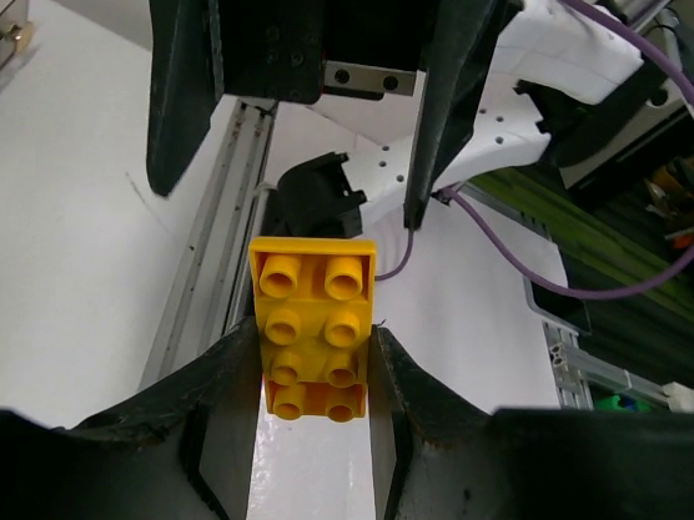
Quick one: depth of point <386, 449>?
9 cm.
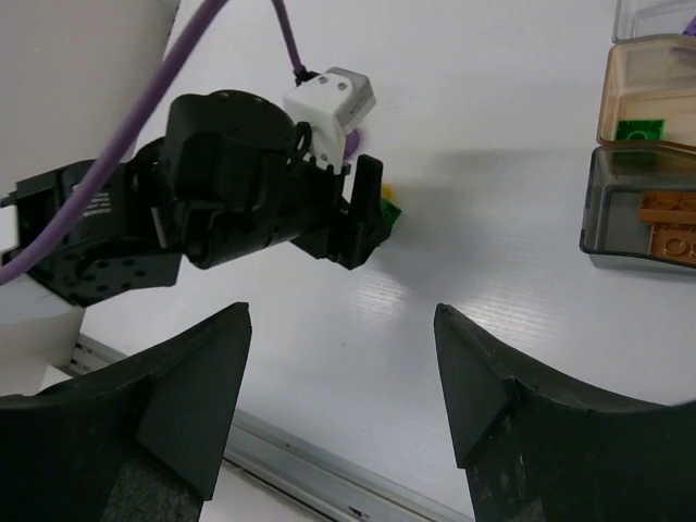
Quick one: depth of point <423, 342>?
41 cm.
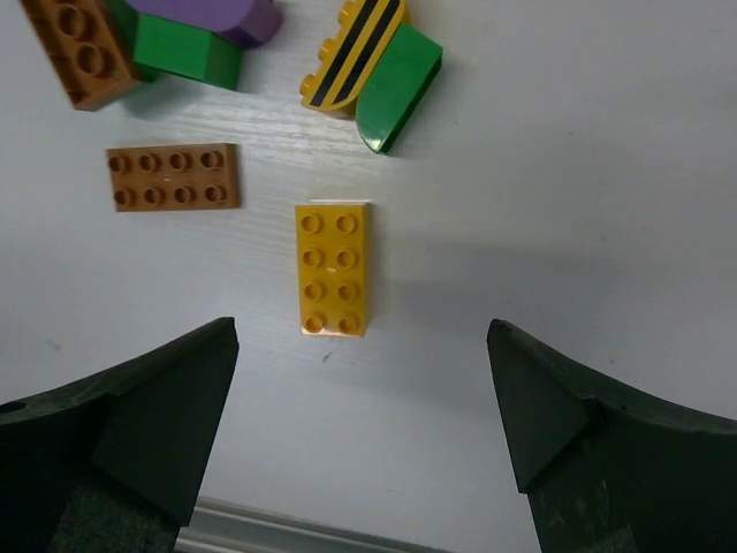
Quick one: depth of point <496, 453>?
25 cm.
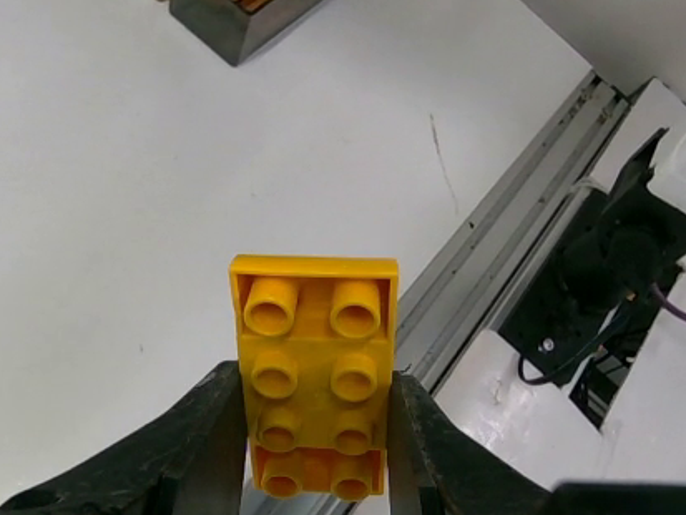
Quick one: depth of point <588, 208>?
61 cm.
